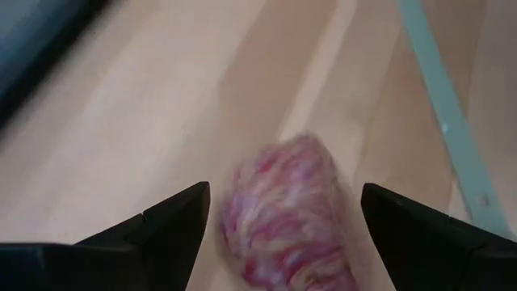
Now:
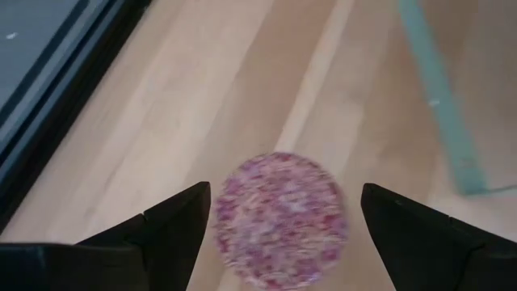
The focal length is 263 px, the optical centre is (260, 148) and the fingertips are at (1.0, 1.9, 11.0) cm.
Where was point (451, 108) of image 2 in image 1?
[462, 135]
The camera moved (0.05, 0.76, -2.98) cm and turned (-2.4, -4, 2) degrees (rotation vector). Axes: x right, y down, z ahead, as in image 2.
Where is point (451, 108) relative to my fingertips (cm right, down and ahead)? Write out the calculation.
Same point in image 1: (462, 135)
Lens distortion: small
Without the rotation = (462, 135) rotated by (2.4, 4, -2) degrees = (493, 115)
Parallax in x = 493 - 451 = 42 px
Pixels from centre = 493 - 260 = 233 px
Depth = (focal length · move right - pixels from centre · move ahead) / parallax = (263 · 0.05 - 233 · (-2.98)) / 42 = (13.15 - (-694.34)) / 42 = 707.49 / 42 = 16.8 cm
Right of the camera ≈ 12.4 cm
Down from the camera ≈ -2.6 cm
From the fingertips = (right, down, depth) - fingertips = (12.4, -2.6, 16.8) - (1.0, 1.9, 11.0) = (11.4, -4.5, 5.8) cm
Between the fingers? no
